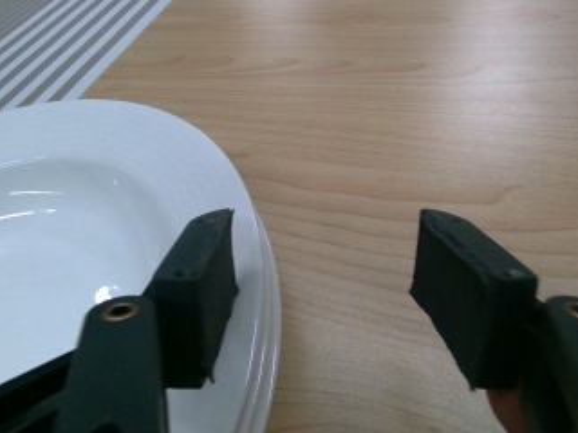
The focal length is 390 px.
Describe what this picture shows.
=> A gripper with two open fingers is positioned over a wood-grain table, with one finger over the rim of a stack of white dishes and a striped surface in the upper left corner.
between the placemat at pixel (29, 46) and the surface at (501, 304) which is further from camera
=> The more distant is the placemat at pixel (29, 46).
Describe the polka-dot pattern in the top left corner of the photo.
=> The pattern in the top left corner is actually stripes, not polka dots.
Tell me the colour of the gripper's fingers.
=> The gripper's fingers are black.
